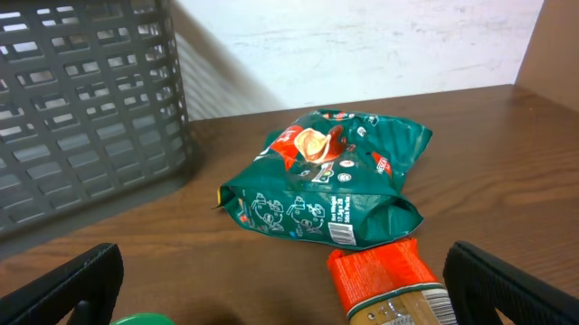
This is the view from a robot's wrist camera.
| the surface at column 540, row 27 observed depth | 56.6 cm |
| proximity winner the surface at column 42, row 34 vs the surface at column 131, row 92 | the surface at column 42, row 34 |
| the surface at column 540, row 27 distance from the surface at column 131, row 92 | 73.1 cm |
| closer one (the surface at column 564, row 182, the surface at column 81, row 53) | the surface at column 81, row 53 |
| range to the surface at column 42, row 91 | 27.1 cm |
| the surface at column 564, row 157 distance from viewpoint | 40.6 cm |
| distance the surface at column 42, row 34 to the surface at column 564, row 182 | 58.6 cm |
